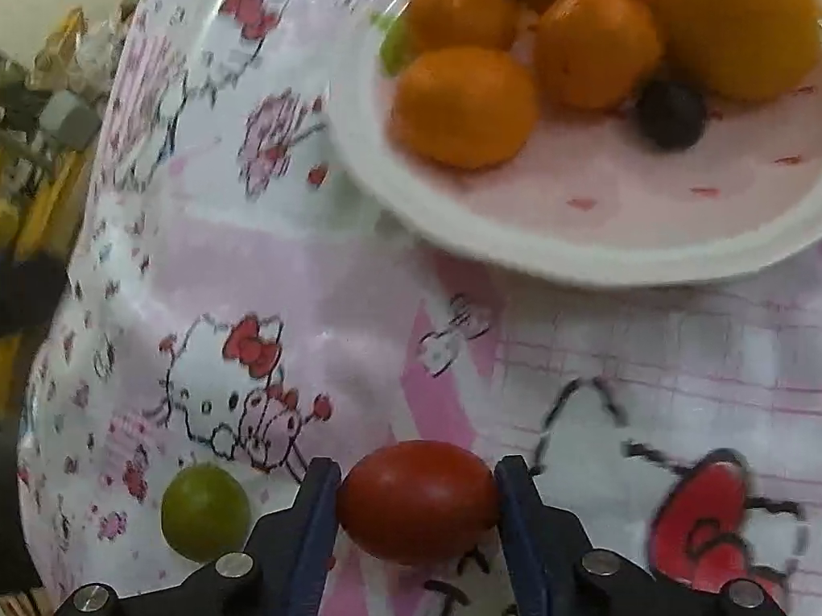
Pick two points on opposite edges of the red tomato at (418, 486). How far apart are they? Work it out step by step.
True size ≈ 3.0 cm
Edges: (418, 440), (418, 564)
Size in pixels = 564 - 440 = 124 px
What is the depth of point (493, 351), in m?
0.140
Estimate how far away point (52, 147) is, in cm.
142.8
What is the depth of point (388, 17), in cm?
17.0
